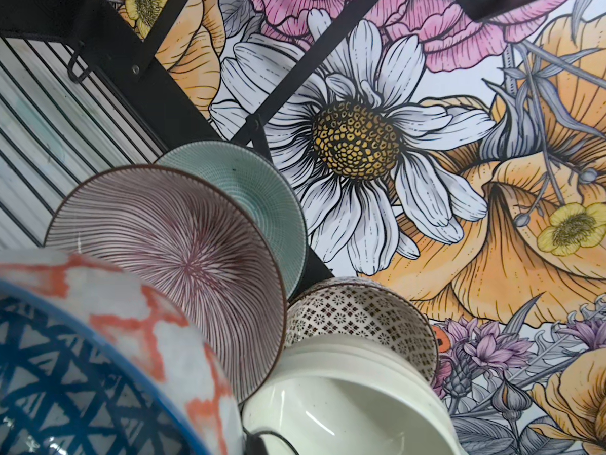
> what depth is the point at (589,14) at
376 mm
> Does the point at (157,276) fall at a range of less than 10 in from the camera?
yes
